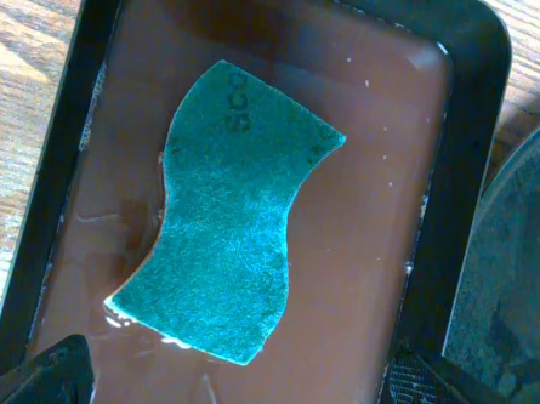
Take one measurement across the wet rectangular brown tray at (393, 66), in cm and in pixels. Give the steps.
Physical size ≈ 18.4 cm
Edge pixels: (42, 159), (461, 260)
Size in the image = √((461 - 42)² + (260 - 159)²) = 431 px
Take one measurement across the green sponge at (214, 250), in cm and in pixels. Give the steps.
Physical size ≈ 11.3 cm
Edge pixels: (181, 341), (274, 90)
Size in the image = √((274 - 181)² + (341 - 90)²) = 268 px
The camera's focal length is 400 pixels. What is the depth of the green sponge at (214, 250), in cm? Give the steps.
Depth = focal length · physical size / size in the image = 400 · 11.3 / 268 = 16.9 cm
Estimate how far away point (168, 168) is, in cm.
16.9
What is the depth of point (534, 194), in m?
0.234
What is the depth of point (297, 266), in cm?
19.9
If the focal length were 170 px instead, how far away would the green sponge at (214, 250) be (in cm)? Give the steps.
Depth = focal length · physical size / size in the image = 170 · 11.3 / 268 = 7.2 cm
